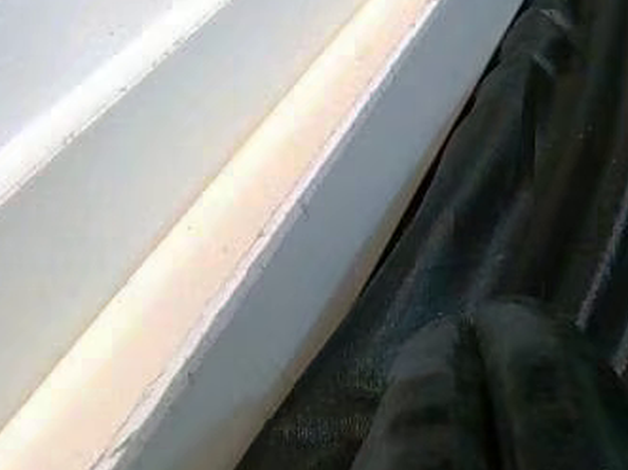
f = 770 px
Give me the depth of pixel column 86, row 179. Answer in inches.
Close to 4.8 inches.
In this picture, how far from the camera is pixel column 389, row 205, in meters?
About 0.129 meters from the camera.
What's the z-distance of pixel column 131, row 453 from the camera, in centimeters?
Estimated at 8.4 centimeters.
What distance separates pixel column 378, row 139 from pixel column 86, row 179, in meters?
Around 0.045 meters, point to point.
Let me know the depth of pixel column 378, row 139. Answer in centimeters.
12.0 centimeters from the camera.
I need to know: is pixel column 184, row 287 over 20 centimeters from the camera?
No
